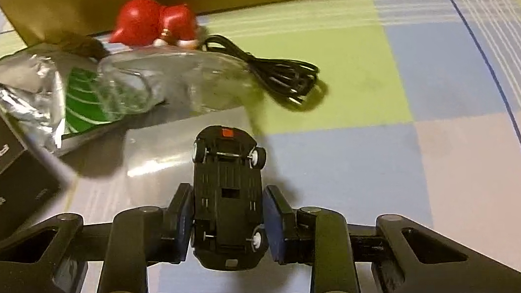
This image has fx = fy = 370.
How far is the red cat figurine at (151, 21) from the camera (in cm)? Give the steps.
Physical size ~ 6.6 cm
Opposite edges: (116, 21), (196, 23)
Apparent size = sqrt((196 - 116)**2 + (23 - 21)**2) = 80 px
Depth = focal length * physical size / apparent size = 370 * 6.6 / 80 = 30.5 cm
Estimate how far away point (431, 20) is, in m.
0.27
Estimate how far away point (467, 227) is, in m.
0.16
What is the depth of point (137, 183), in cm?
19.5
